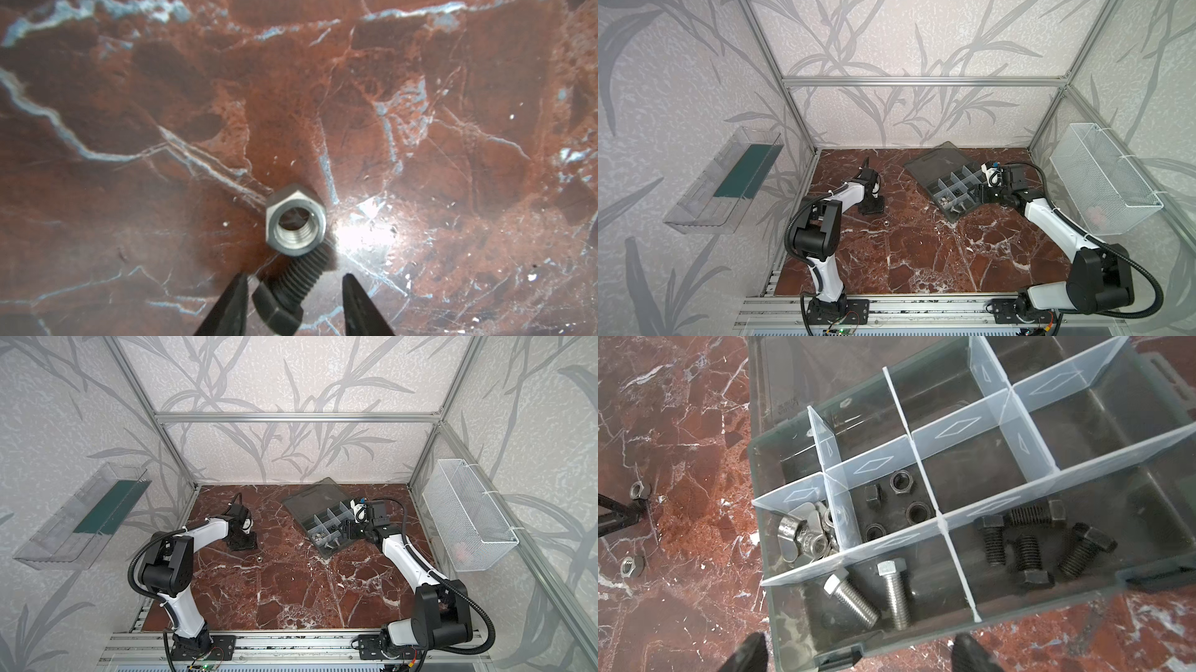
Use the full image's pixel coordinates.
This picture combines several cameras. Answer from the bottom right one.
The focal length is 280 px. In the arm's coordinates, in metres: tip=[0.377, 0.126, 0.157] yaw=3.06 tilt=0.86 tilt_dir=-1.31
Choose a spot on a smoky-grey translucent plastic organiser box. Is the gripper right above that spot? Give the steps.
Smoky-grey translucent plastic organiser box: at (1153, 513)
Spot straight below the gripper: (917, 611)
Gap right in the picture ≈ 0.165 m
Gap up in the picture ≈ 0.062 m
Picture right, in the arm's axes = (cos(yaw), sin(yaw)) = (cos(3.06), sin(3.06)) = (-0.997, 0.082)
Picture up, in the arm's axes = (-sin(yaw), cos(yaw)) = (-0.082, -0.997)
Move = gap right × picture right + gap up × picture up = 0.165 × (-0.997, 0.082) + 0.062 × (-0.082, -0.997) = (-0.170, -0.048) m
Target = tip + move = (0.377, 0.126) + (-0.170, -0.048) = (0.207, 0.078) m
Length of the move = √((-0.170)² + (-0.048)²) = 0.177 m
Lined up (within 0.02 m)? 0.177 ≥ 0.02, so no
